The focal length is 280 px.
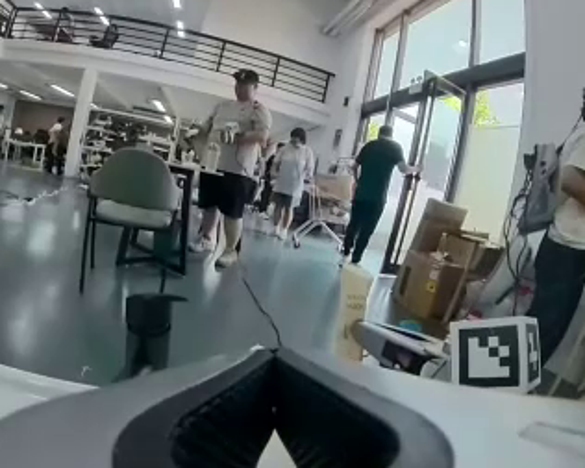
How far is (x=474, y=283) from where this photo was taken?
80.02 inches

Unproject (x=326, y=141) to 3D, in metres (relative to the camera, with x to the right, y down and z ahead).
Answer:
(0.781, -2.068, 6.059)

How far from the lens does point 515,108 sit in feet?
8.26

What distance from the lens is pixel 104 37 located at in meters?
4.56

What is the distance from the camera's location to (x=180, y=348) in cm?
111.6

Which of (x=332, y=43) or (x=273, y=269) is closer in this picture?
(x=273, y=269)

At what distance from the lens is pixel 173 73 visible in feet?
16.13

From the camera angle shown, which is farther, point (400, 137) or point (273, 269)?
point (400, 137)

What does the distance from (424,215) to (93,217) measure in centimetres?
254.4

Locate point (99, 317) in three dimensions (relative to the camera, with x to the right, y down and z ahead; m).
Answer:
(-0.901, 0.408, 1.132)

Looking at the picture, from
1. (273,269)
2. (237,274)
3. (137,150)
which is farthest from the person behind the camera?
(273,269)

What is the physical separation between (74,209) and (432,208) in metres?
3.77

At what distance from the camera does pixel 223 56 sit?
5279 mm

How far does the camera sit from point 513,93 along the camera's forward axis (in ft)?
8.28

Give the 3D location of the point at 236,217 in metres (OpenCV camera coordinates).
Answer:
(-0.476, -0.139, 2.325)

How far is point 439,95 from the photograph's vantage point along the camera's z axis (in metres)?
3.50

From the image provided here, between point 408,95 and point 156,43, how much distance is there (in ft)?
17.74

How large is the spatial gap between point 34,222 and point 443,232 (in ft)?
12.05

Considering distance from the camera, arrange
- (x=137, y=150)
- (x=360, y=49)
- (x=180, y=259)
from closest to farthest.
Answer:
(x=137, y=150) → (x=180, y=259) → (x=360, y=49)

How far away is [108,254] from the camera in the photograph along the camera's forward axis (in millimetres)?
1822

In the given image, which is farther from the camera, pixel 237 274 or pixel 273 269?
pixel 273 269

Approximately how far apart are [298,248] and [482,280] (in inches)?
85.05

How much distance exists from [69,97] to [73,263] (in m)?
6.15
